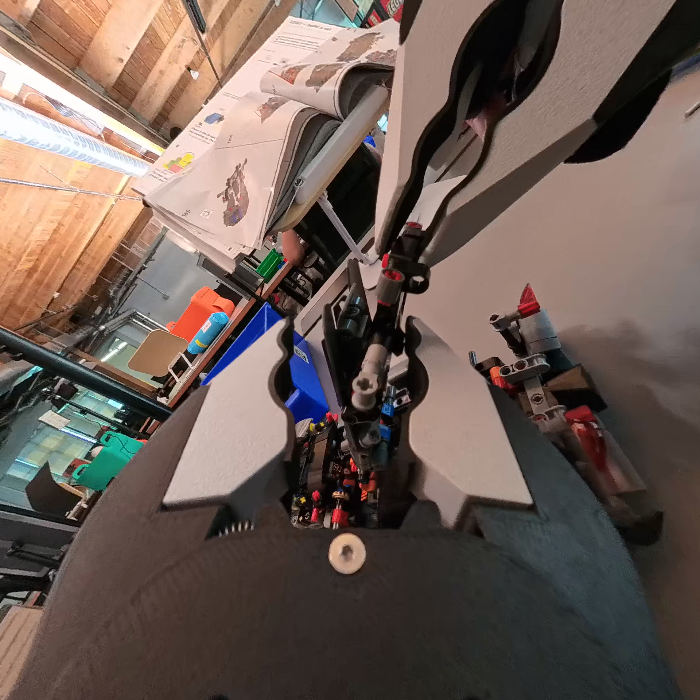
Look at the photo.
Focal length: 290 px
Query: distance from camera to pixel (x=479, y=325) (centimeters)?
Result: Maybe 24.5 centimetres.
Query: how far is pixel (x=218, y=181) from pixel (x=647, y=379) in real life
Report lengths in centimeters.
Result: Just about 51.4 centimetres.
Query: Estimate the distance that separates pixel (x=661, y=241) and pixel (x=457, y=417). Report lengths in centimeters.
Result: Straight line: 19.7 centimetres.
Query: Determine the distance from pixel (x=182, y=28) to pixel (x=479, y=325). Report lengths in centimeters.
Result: ~632.4 centimetres
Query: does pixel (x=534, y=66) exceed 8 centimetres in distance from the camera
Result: yes
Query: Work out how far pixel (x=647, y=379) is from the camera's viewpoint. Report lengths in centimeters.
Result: 14.0 centimetres, roughly.
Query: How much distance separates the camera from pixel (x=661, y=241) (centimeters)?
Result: 17.3 centimetres.
